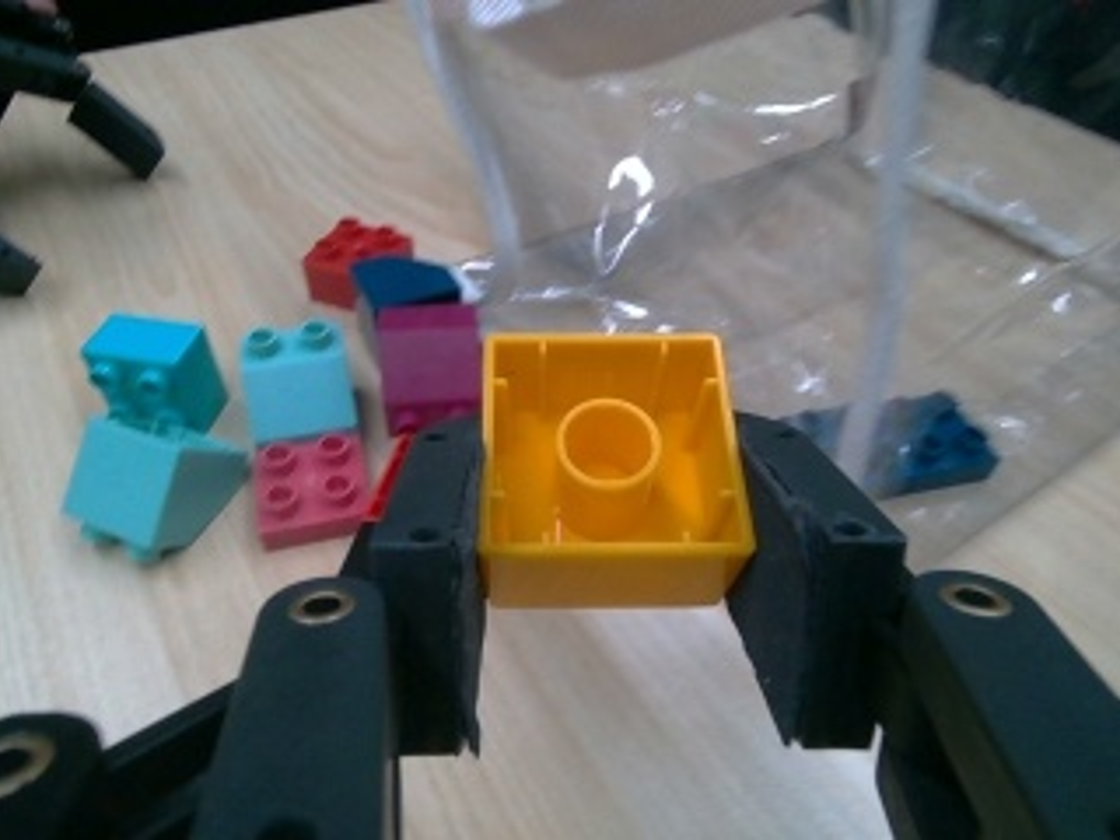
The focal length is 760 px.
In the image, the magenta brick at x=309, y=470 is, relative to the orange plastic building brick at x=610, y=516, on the left.
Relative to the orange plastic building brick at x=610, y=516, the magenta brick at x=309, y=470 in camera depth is farther.
